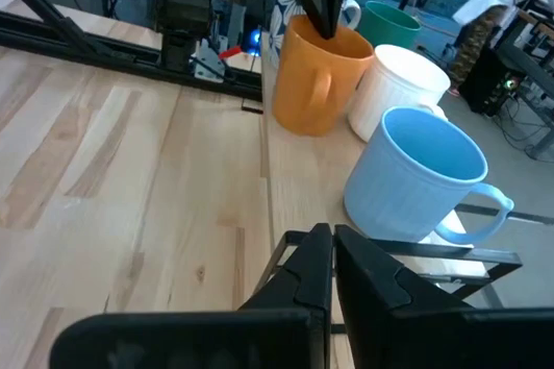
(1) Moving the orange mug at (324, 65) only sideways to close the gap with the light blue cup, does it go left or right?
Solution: right
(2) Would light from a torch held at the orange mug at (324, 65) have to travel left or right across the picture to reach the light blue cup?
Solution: right
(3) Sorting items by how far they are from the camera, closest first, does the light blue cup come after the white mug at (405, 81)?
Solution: no
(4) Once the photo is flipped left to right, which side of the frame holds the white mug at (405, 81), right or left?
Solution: left
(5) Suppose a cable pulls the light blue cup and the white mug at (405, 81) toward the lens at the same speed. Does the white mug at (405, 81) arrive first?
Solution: no
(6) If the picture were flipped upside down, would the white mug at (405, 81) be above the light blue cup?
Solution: no
